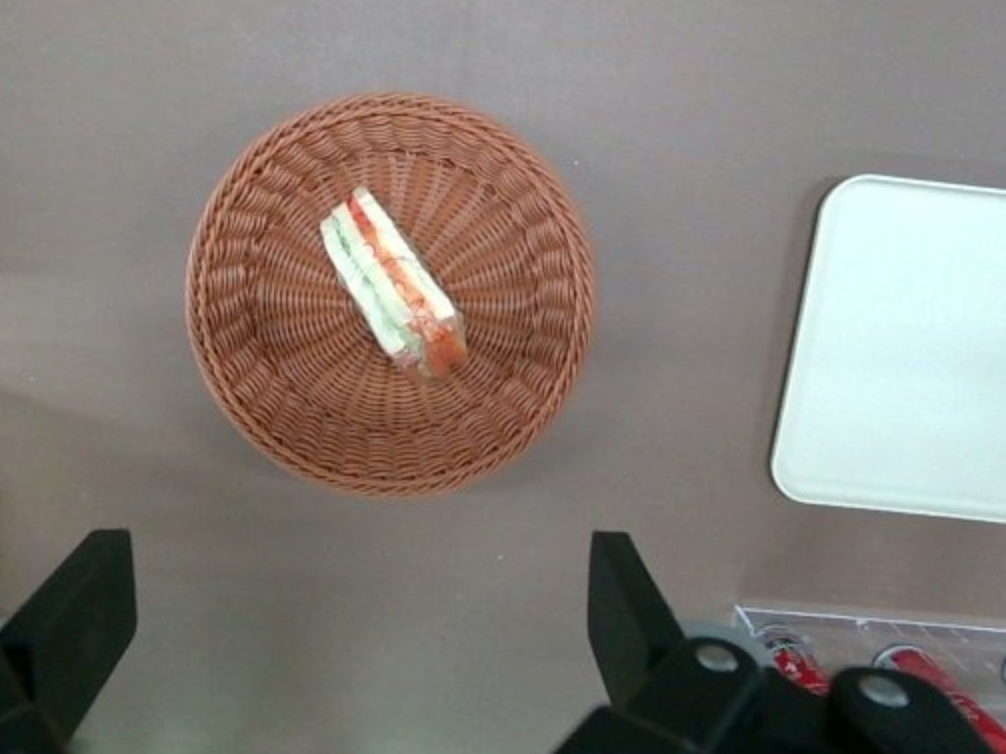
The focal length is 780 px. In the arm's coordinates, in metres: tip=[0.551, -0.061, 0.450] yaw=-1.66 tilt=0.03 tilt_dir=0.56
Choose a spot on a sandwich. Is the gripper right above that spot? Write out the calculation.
Sandwich: pixel (393, 289)
Where the gripper would land: (413, 304)
Error right in the picture ≈ -0.014 m
Error up in the picture ≈ 0.009 m
Picture right, in the arm's axes = (cos(yaw), sin(yaw)) = (cos(-1.66), sin(-1.66)) = (-0.089, -0.996)
Picture up, in the arm's axes = (-sin(yaw), cos(yaw)) = (0.996, -0.089)
Move = error right × picture right + error up × picture up = -0.014 × (-0.089, -0.996) + 0.009 × (0.996, -0.089) = (0.010, 0.013) m
Goal = tip + move = (0.551, -0.061) + (0.010, 0.013) = (0.561, -0.048) m
Length of the move = √(0.010² + 0.013²) = 0.016 m
Lined up (within 0.02 m)? 0.016 < 0.02, so yes
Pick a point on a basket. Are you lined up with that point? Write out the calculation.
Basket: pixel (243, 375)
Where the gripper would land: (413, 304)
Error right in the picture ≈ -0.132 m
Error up in the picture ≈ -0.066 m
Picture right, in the arm's axes = (cos(yaw), sin(yaw)) = (cos(-1.66), sin(-1.66)) = (-0.089, -0.996)
Picture up, in the arm's axes = (-sin(yaw), cos(yaw)) = (0.996, -0.089)
Move = error right × picture right + error up × picture up = -0.132 × (-0.089, -0.996) + (-0.066) × (0.996, -0.089) = (-0.054, 0.137) m
Goal = tip + move = (0.551, -0.061) + (-0.054, 0.137) = (0.497, 0.076) m
Length of the move = √((-0.054)² + 0.137²) = 0.147 m
Lined up (within 0.02 m)? 0.147 ≥ 0.02, so no
